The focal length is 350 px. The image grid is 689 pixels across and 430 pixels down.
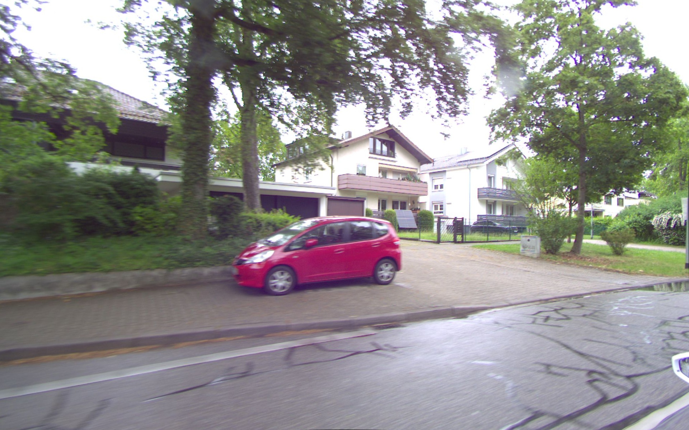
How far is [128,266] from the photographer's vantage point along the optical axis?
24.3 ft

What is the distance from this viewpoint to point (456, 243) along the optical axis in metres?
17.7

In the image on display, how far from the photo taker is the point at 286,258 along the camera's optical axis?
706 cm

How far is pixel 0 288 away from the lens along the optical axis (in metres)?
6.35

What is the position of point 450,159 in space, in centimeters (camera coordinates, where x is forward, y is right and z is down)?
(4154, 1222, -661)

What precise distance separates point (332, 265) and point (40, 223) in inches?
249

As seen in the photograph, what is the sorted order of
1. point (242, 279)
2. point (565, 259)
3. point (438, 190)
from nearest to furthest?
point (242, 279)
point (565, 259)
point (438, 190)

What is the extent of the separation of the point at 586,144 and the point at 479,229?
746 centimetres

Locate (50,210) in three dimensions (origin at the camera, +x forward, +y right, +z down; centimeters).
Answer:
(745, -625, -15)

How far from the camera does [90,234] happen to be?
350 inches

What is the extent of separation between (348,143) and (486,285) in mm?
24298

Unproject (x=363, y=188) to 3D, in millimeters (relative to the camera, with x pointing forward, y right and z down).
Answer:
(31699, 1471, -2510)

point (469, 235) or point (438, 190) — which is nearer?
point (469, 235)

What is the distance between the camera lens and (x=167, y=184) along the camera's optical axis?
1714cm

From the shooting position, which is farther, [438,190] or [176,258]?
[438,190]

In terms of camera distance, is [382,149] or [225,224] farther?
[382,149]

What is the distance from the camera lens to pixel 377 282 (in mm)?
8127

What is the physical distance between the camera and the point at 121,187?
30.3ft

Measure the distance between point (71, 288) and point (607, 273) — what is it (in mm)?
14491

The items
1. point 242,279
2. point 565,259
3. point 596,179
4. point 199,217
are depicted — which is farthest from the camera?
point 596,179

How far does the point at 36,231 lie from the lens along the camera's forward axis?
759 cm

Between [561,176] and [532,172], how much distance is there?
3842 millimetres

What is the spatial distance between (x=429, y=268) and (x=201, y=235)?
6410 mm
